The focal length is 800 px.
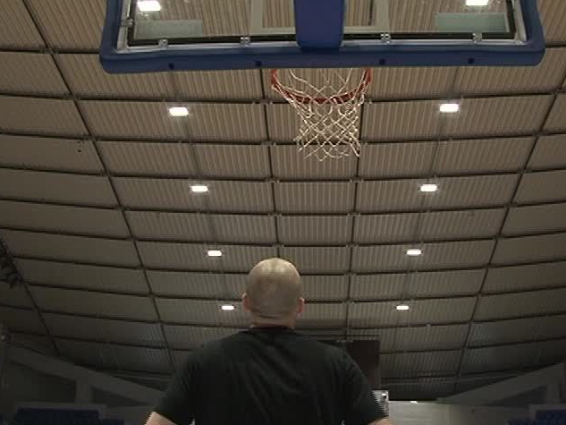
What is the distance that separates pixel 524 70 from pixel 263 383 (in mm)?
15562

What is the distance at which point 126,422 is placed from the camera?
31.5 m

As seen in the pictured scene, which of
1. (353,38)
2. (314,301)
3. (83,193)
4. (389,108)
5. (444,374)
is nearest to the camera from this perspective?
(353,38)

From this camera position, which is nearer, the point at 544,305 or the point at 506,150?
the point at 506,150

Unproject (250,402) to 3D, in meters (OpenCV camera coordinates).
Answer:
(-0.10, 0.61, 2.58)

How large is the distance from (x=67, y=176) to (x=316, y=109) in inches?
319

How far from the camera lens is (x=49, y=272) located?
25829mm

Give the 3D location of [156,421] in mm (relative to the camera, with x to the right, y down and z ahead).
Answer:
(-404, 666, 2570)

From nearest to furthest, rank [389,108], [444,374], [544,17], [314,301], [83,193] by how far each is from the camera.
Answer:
[544,17]
[389,108]
[83,193]
[314,301]
[444,374]

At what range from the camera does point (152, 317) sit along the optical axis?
93.1ft

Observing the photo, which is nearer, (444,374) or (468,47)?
(468,47)

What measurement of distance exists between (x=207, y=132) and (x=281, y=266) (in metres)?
16.6

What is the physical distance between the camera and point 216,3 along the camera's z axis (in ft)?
41.6

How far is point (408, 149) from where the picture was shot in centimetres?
1956

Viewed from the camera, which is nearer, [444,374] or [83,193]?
[83,193]

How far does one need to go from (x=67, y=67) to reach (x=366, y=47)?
39.3ft

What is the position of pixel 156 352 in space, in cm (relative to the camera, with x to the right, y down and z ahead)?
(-487, 542, 3113)

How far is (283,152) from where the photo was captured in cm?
1979

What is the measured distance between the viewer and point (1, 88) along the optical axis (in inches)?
694

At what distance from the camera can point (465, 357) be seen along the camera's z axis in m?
31.1

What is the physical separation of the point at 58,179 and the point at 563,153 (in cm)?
1292

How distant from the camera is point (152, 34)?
260 inches

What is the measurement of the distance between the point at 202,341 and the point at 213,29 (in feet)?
79.8
